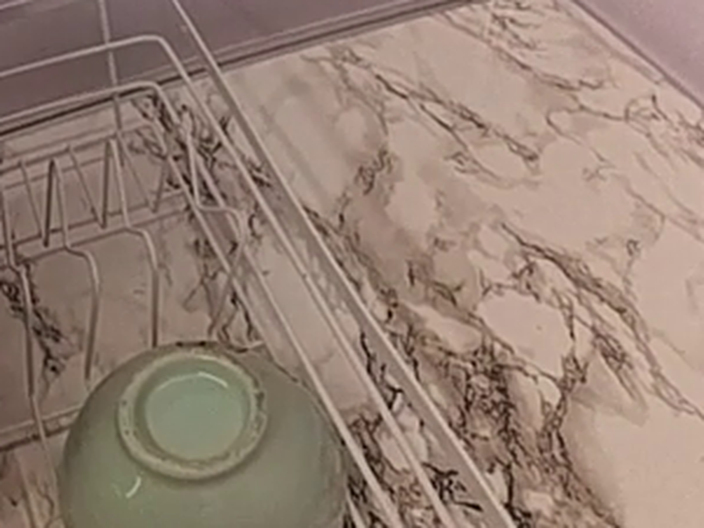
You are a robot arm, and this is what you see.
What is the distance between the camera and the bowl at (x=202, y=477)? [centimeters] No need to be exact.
26
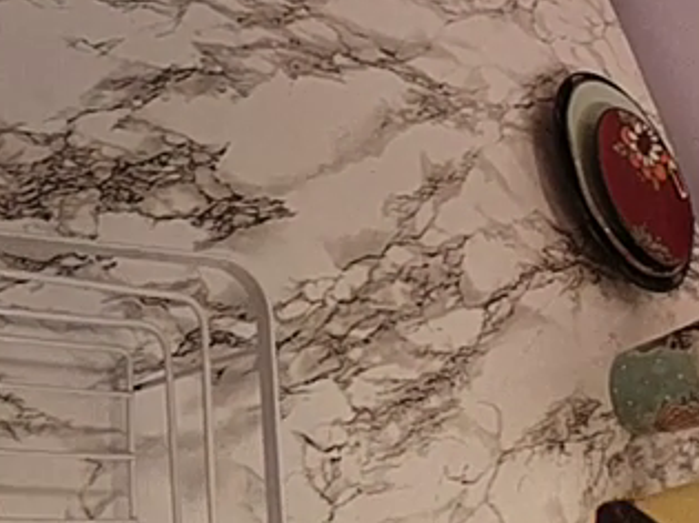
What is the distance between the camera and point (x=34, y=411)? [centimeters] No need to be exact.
32
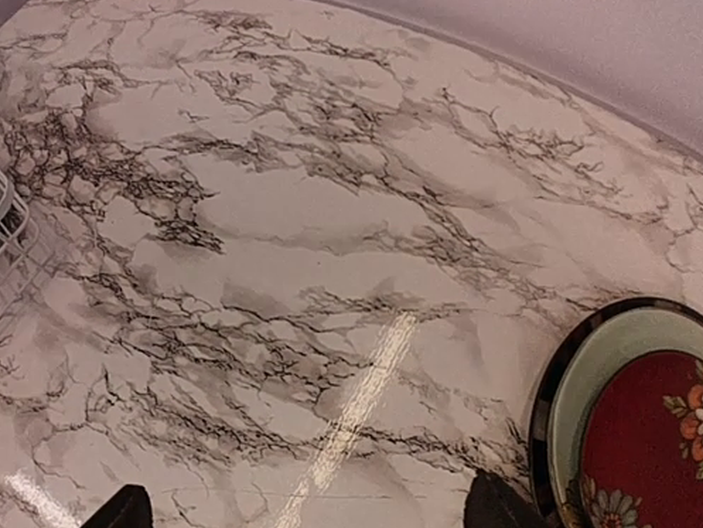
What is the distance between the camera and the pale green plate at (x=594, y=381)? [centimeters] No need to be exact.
31
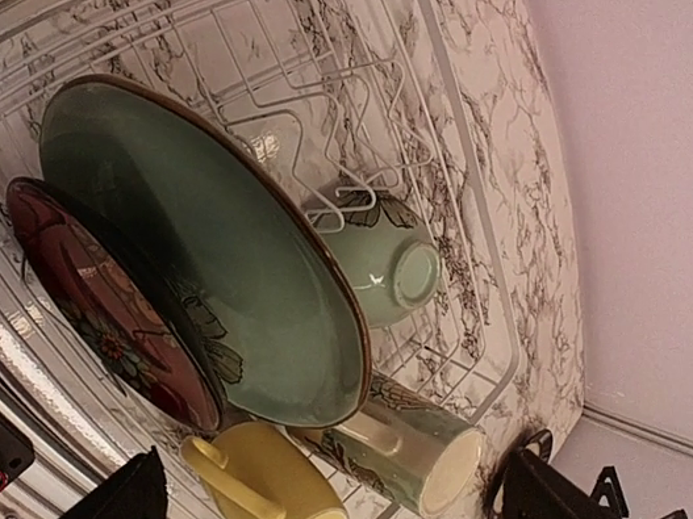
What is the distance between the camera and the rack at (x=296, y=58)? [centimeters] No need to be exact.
32
